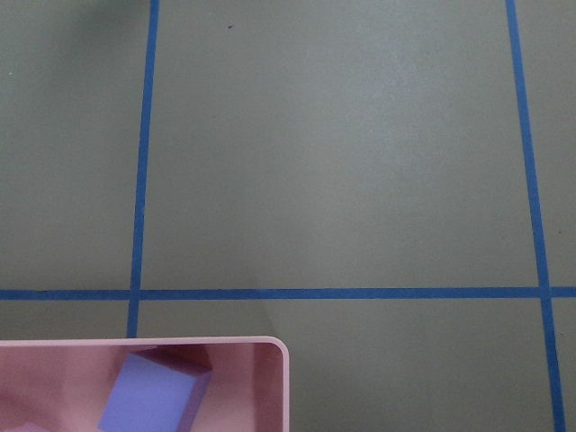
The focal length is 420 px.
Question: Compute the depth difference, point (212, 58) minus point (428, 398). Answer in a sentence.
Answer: Depth difference is 8.3 cm.

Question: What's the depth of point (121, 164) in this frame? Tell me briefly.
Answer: Maybe 44.1 cm.

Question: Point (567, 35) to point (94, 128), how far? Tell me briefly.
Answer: Around 52.5 cm, point to point.

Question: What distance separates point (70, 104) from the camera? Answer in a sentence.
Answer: I'd estimate 45.8 cm.

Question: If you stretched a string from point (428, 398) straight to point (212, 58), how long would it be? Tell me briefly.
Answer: Somewhere around 41.1 cm.

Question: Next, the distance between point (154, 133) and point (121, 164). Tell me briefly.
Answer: Around 4.8 cm.

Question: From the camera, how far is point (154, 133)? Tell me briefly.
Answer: Depth: 44.7 cm.

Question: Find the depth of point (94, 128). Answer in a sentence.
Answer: I'd say 45.1 cm.

